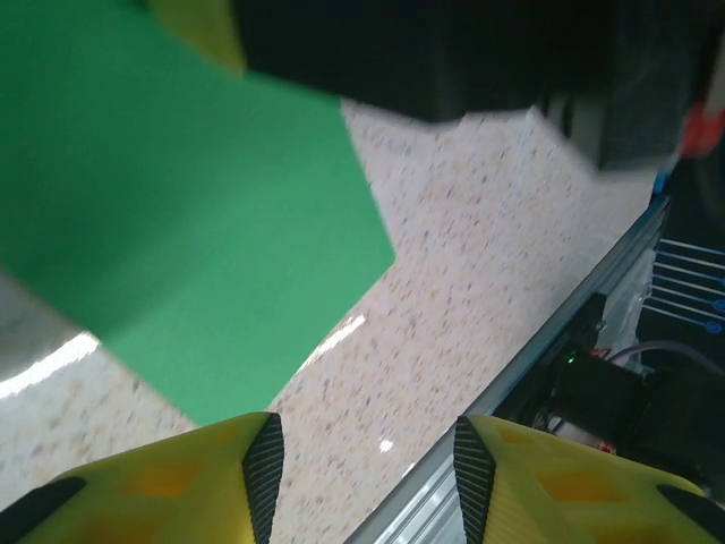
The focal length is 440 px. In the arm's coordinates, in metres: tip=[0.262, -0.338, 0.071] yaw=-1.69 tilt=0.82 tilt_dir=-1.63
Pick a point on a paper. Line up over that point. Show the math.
Paper: pixel (192, 249)
Going straight down, the gripper lands at: (220, 328)
Gap right in the image ≈ -0.004 m
Gap up in the image ≈ 0.027 m
Image right, in the arm's axes = (cos(yaw), sin(yaw)) = (cos(-1.69), sin(-1.69)) = (-0.119, -0.993)
Image up, in the arm's axes = (-sin(yaw), cos(yaw)) = (0.993, -0.119)
Move = gap right × image right + gap up × image up = -0.004 × (-0.119, -0.993) + 0.027 × (0.993, -0.119) = (0.027, 0.001) m
Goal = tip + move = (0.262, -0.338) + (0.027, 0.001) = (0.289, -0.337) m
Length of the move = √(0.027² + 0.001²) = 0.027 m
Lined up already (within 0.02 m)? 0.027 ≥ 0.02, so no
